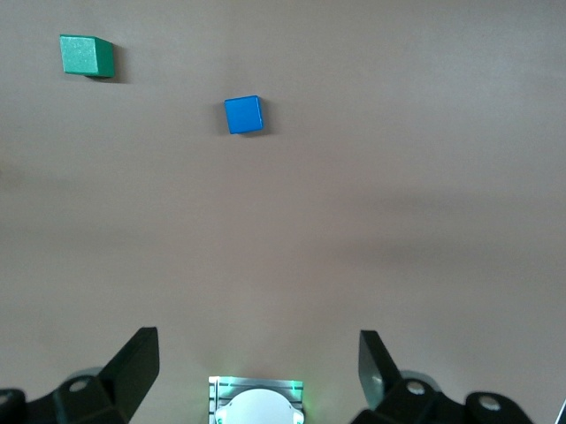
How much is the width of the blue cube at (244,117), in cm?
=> 5.2 cm or so.
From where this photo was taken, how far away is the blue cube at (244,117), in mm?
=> Looks like 499 mm.
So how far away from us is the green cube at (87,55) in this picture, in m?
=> Close to 0.469 m.
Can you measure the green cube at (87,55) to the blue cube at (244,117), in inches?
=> 9.1 in
